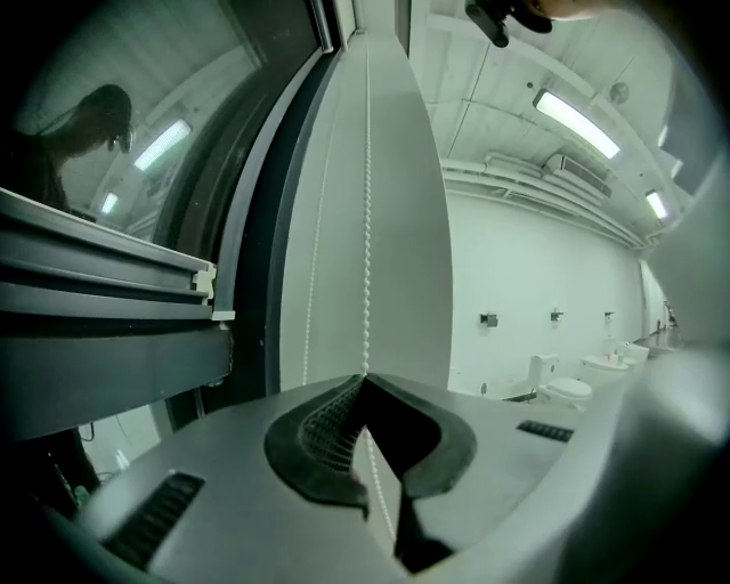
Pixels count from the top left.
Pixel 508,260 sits 6 ft from the camera.
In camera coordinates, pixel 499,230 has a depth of 6 ft.
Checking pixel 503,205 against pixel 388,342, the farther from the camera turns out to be pixel 503,205.
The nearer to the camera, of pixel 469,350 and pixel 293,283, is pixel 293,283.
